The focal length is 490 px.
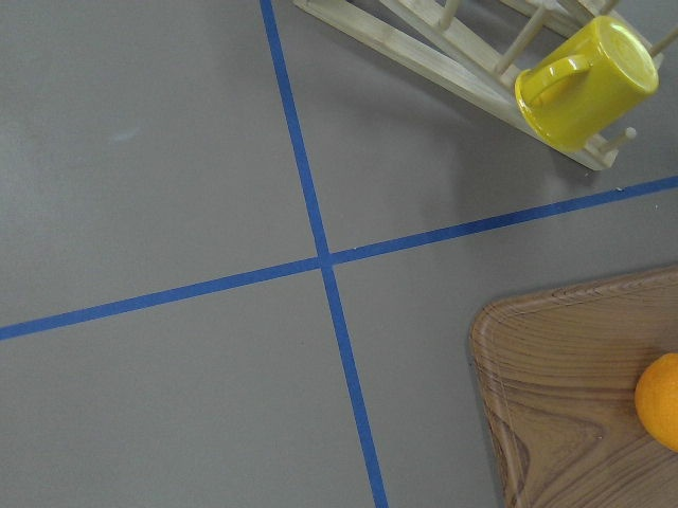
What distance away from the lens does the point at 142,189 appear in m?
0.412

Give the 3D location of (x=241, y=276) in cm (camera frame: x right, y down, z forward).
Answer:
(-8.1, 1.7, 40.6)

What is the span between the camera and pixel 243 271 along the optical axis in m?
0.407

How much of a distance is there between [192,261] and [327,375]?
5.71 inches

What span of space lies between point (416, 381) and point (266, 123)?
0.252 metres

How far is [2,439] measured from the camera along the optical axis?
0.383 m

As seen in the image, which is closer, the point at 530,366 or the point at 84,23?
the point at 530,366

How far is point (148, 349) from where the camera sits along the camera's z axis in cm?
39.6

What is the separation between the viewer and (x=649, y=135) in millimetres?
436

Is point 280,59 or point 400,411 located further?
point 280,59

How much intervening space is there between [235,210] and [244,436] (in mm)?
184

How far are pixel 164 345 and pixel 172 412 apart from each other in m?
0.053

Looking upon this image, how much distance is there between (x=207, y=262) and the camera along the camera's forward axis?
1.333 feet

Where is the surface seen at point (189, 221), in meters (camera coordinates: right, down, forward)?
(-0.125, -0.029, 0.410)

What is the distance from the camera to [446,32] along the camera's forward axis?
371mm

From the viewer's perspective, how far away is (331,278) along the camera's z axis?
0.409 metres

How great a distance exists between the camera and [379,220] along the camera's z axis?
41.7 centimetres

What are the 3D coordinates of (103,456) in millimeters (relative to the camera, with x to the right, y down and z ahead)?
(-185, 158, 385)

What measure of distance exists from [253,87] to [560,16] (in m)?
0.276

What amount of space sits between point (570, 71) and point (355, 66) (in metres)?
0.181
